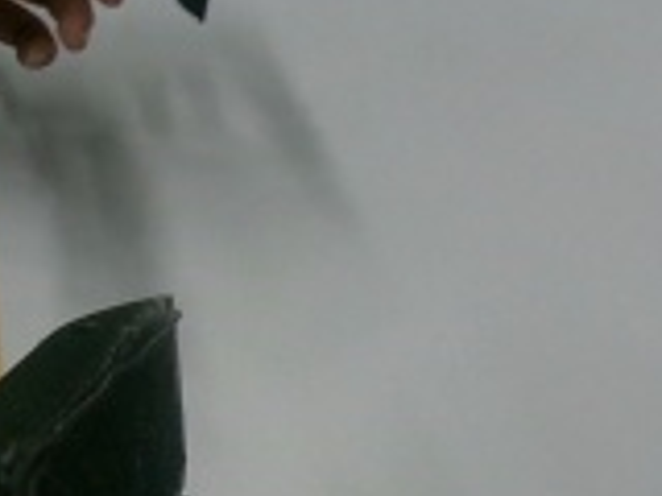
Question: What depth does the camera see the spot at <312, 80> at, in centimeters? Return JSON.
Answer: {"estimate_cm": 47.8}

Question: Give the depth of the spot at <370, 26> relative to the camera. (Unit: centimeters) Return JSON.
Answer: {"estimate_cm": 51.1}

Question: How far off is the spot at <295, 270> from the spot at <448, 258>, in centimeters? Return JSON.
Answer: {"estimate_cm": 6.5}

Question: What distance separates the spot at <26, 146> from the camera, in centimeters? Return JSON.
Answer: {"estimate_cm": 45.6}

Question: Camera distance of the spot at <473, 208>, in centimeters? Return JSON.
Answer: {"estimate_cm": 40.1}

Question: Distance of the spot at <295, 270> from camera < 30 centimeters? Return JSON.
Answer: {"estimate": false}

